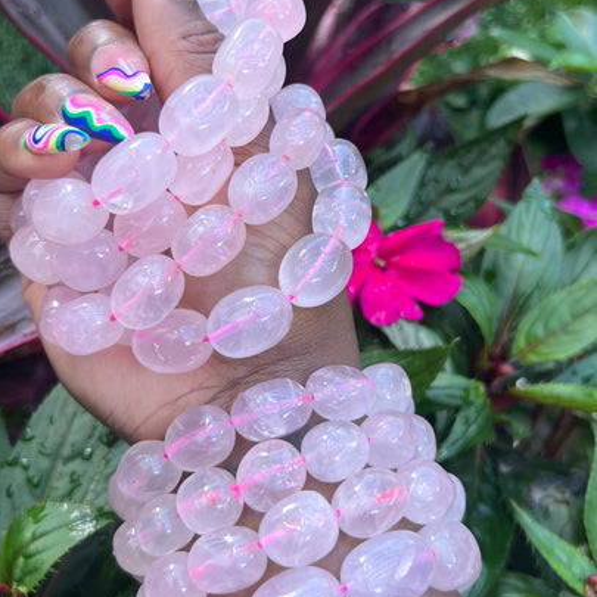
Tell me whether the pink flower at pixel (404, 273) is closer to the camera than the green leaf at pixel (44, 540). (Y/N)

N

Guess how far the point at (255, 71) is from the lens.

About 27.0 cm from the camera.

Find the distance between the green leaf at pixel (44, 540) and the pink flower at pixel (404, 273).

My estimate is 12.6 cm.

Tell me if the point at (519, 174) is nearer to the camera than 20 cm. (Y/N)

N

